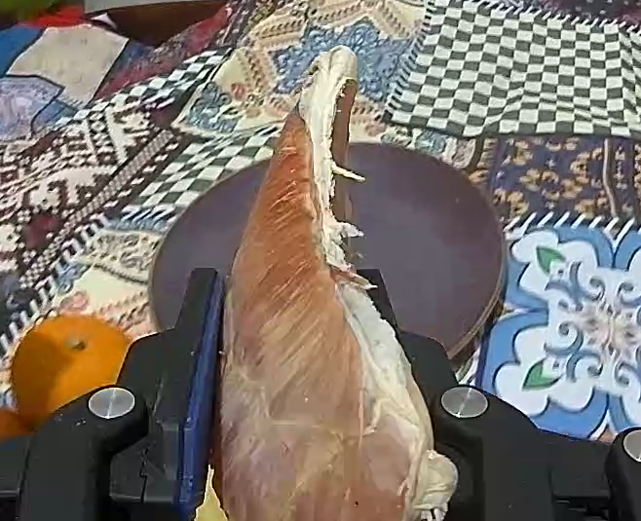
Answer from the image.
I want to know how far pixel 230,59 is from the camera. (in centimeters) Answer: ~50.6 centimeters
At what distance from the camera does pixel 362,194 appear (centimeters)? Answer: ~36.5 centimeters
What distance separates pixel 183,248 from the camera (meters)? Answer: ~0.348 meters
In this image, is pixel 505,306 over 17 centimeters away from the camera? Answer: yes
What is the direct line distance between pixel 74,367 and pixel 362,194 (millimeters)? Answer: ~197 millimeters
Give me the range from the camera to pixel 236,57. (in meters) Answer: ~0.509 meters
